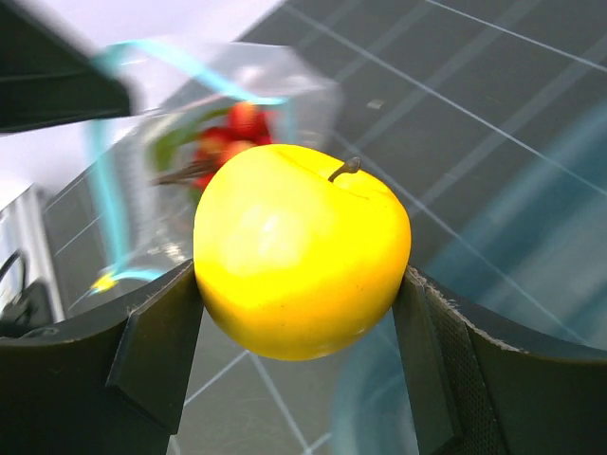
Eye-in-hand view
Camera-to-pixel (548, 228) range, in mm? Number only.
308
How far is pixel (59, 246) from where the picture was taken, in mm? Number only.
537
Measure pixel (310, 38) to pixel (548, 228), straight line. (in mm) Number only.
406
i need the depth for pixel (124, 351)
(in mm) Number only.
80
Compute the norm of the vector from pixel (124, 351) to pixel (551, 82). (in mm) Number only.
439
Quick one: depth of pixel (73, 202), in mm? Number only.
573
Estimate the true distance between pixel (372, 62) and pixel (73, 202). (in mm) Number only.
488
